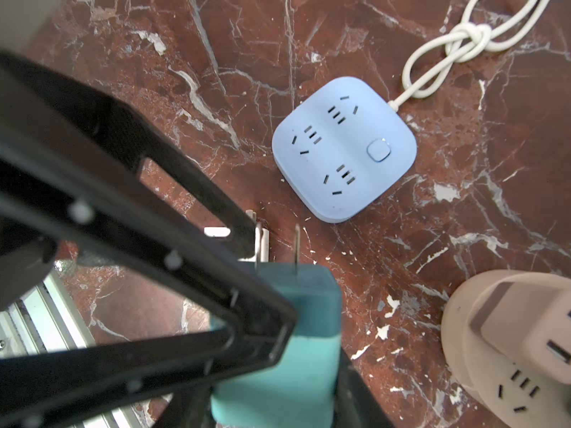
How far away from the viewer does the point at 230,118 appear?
250 mm

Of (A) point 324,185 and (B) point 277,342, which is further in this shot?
(A) point 324,185

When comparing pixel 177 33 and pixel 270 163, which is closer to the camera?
pixel 270 163

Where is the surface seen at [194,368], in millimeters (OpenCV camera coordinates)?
(-23, 36, 59)

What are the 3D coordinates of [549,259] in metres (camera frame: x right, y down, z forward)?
(0.208, 0.034, 0.206)

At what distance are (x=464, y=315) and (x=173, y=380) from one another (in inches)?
7.93

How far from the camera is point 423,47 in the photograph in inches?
8.88

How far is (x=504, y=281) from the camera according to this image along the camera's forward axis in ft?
0.587

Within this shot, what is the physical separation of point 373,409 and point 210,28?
336 millimetres

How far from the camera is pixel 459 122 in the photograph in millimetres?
228

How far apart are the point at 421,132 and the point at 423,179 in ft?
0.137

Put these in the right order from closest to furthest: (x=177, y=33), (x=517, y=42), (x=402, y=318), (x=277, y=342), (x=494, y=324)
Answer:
(x=277, y=342) < (x=494, y=324) < (x=402, y=318) < (x=517, y=42) < (x=177, y=33)

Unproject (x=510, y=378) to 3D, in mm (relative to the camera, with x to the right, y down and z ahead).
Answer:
(149, 102, 170)

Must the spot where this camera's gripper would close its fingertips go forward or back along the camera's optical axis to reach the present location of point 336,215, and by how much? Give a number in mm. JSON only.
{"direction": "forward", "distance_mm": 102}

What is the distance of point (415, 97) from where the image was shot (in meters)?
0.235

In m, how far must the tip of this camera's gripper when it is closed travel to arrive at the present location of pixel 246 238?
0.045

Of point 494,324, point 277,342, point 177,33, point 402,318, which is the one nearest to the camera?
point 277,342

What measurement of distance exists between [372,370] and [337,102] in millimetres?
212

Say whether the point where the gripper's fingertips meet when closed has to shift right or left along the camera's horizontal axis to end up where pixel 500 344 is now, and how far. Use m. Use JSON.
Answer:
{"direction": "right", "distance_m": 0.134}

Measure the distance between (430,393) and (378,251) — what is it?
110mm

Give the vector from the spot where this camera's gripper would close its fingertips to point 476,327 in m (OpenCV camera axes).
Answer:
(0.134, 0.020, 0.076)

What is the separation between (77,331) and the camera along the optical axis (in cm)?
22.9

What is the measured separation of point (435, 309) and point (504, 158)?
135 millimetres

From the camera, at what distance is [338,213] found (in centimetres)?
19.5

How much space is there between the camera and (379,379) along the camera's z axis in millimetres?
203

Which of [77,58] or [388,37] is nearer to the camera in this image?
[388,37]

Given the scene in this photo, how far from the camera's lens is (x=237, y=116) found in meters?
0.249
